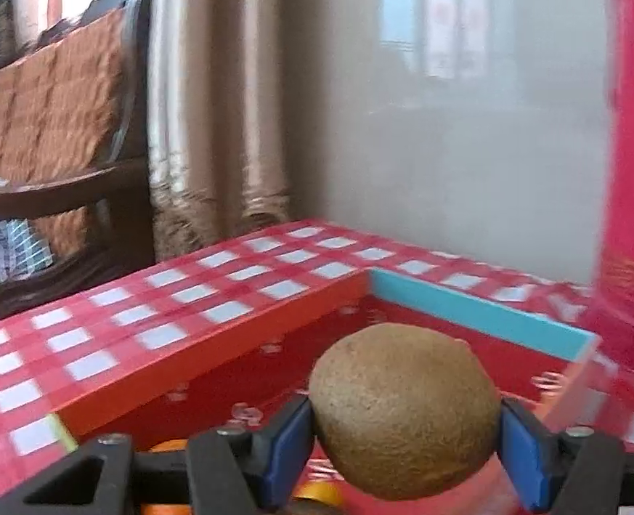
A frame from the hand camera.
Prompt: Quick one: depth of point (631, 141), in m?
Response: 0.318 m

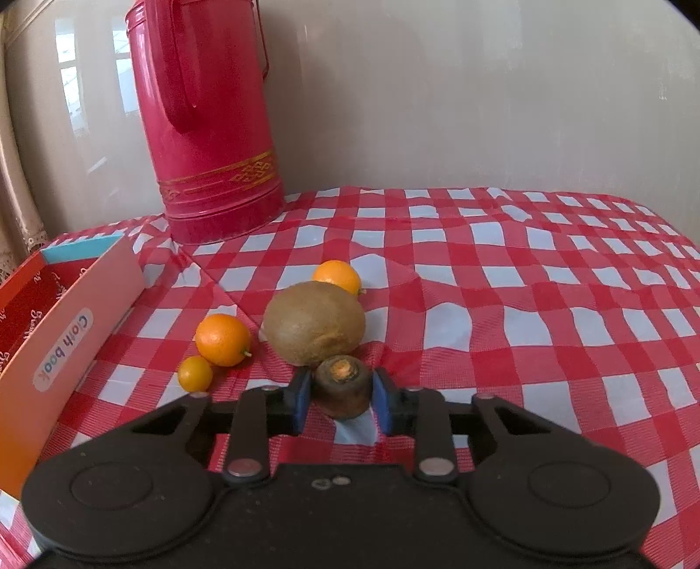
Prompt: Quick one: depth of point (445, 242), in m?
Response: 0.285 m

